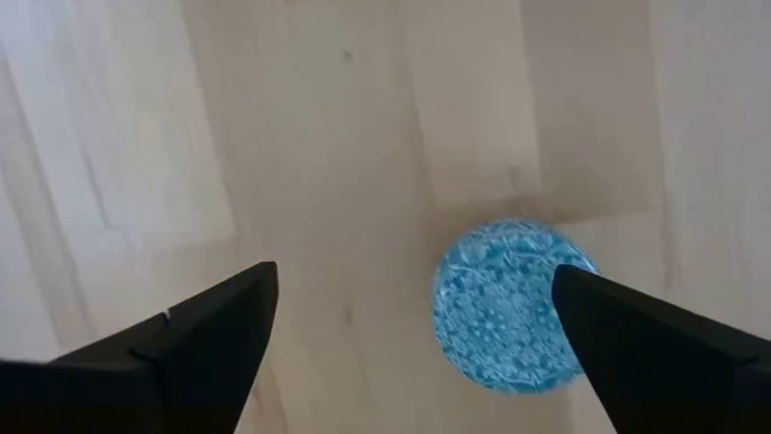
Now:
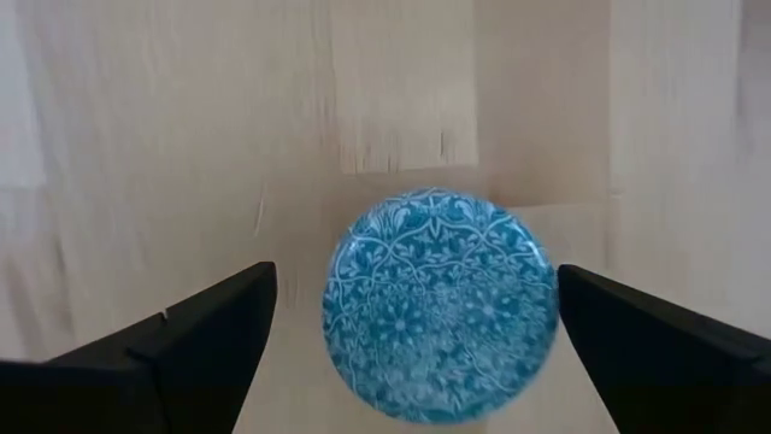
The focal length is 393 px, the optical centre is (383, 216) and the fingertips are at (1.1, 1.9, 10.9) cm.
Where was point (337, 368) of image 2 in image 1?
[447, 356]
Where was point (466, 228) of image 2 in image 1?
[532, 256]
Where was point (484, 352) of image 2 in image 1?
[554, 342]
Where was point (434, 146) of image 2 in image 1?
[504, 178]
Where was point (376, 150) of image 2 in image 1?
[459, 187]
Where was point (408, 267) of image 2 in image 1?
[491, 285]
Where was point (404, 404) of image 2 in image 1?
[496, 379]
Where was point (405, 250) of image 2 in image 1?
[488, 273]
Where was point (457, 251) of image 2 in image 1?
[526, 272]
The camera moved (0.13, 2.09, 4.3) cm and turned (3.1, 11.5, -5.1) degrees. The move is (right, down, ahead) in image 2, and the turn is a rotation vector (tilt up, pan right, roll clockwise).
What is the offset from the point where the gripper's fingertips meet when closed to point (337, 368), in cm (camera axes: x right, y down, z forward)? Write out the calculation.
Same point in image 1: (447, 356)
Lens distortion: small
Without the rotation = (447, 356) rotated by (-3.1, -11.5, 5.1) degrees = (354, 381)
Parallax in x = 354 - 337 = 17 px
Pixels from centre = 354 - 383 = -29 px
Depth = (focal length * move right - pixels from centre * move ahead) / parallax = (393 * 0.13 - (-29) * 4.3) / 17 = (51.09 - (-124.7)) / 17 = 175.79 / 17 = 10.3 cm
Right of the camera = (x - centre x) * depth / focal length = (337 - 383) * 10.3 / 393 = -1.2 cm
Down from the camera = (y - centre y) * depth / focal length = (368 - 216) * 10.3 / 393 = 4.0 cm
From the fingertips = (right, down, depth) - fingertips = (-1.2, 4.0, 10.3) - (1.1, 1.9, 10.9) = (-2.3, 2.1, -0.6) cm
Between the fingers? no
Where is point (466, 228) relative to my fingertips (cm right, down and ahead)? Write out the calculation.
Same point in image 1: (532, 256)
Lens distortion: small
Without the rotation = (532, 256) rotated by (-3.1, -11.5, 5.1) degrees = (443, 284)
Parallax in y = 284 - 228 = 56 px
Pixels from centre = 284 - 216 = 68 px
Depth = (focal length * move down - pixels from centre * move ahead) / parallax = (393 * 2.09 - 68 * 4.3) / 56 = (821.37 - 292.4) / 56 = 528.97 / 56 = 9.4 cm
Right of the camera = (x - centre x) * depth / focal length = (466 - 383) * 9.4 / 393 = 2.0 cm
Down from the camera = (y - centre y) * depth / focal length = (228 - 216) * 9.4 / 393 = 0.3 cm
From the fingertips = (right, down, depth) - fingertips = (2.0, 0.3, 9.4) - (1.1, 1.9, 10.9) = (0.9, -1.6, -1.5) cm
Between the fingers? no
